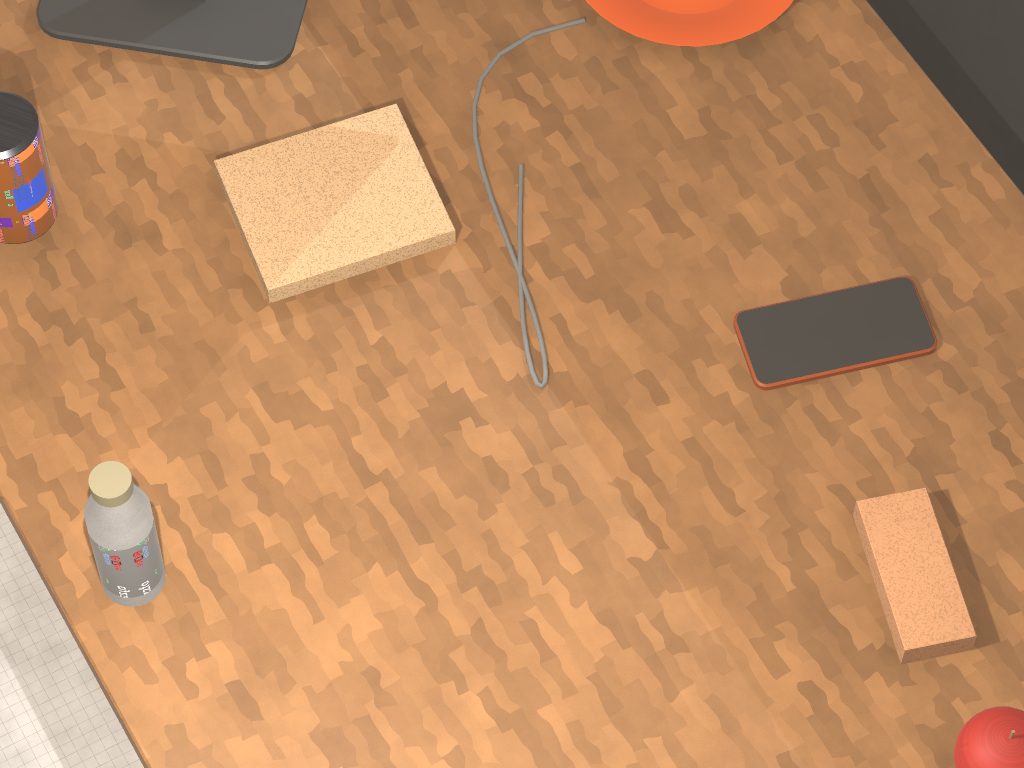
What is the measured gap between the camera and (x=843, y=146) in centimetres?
229.2

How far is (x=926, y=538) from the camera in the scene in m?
2.077

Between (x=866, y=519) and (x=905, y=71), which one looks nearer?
(x=866, y=519)

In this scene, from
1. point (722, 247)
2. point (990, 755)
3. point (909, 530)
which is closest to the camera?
point (990, 755)

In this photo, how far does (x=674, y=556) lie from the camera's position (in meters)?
2.096

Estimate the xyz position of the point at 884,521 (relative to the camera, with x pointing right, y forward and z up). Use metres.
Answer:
(0.277, 2.084, -0.102)

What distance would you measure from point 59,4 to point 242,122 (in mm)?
196

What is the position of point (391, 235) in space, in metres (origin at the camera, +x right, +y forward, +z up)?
(-0.096, 2.219, 0.118)

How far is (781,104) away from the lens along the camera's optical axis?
7.589 feet

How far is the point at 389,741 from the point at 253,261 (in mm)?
425

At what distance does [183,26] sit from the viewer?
233.8cm

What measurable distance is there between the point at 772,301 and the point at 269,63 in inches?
18.36

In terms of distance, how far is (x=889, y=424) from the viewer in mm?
2156

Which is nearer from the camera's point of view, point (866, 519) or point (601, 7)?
point (866, 519)

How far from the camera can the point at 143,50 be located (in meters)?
2.333

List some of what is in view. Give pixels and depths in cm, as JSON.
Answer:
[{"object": "box", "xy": [914, 575], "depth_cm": 206.1}]

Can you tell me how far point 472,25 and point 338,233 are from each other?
0.249 meters

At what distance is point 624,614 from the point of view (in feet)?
6.793
